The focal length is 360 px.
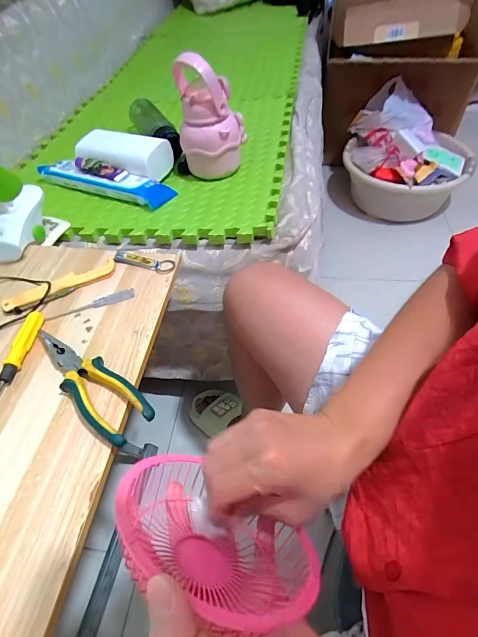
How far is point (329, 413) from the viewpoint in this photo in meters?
0.28

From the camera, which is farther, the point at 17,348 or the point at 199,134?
the point at 199,134

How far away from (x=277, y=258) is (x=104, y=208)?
0.36m

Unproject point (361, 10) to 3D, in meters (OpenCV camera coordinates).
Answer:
(0.420, -1.055, 1.221)

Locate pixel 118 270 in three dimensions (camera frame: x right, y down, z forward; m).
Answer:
(-0.179, -0.071, 0.531)

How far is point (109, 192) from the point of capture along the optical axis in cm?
70.7

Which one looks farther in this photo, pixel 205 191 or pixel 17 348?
pixel 205 191

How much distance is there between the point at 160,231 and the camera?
61.7 cm

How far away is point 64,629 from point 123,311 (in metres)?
0.59

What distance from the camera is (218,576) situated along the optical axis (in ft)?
0.73

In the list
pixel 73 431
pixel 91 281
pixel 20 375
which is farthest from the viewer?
pixel 91 281

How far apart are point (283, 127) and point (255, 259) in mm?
417

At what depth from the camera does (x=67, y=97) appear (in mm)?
1040

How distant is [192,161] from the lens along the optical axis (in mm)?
729

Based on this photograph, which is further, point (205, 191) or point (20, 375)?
point (205, 191)

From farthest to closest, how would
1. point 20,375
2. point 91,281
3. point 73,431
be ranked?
point 91,281 > point 20,375 > point 73,431

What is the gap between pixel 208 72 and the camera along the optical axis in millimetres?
610

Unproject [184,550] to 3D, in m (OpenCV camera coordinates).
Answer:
(-0.035, 0.150, 0.231)

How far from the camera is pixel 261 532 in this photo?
0.876 ft

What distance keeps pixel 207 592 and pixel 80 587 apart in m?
0.65

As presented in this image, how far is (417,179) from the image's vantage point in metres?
1.15

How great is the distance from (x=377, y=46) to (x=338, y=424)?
1.47 meters

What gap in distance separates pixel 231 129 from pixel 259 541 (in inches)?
26.20
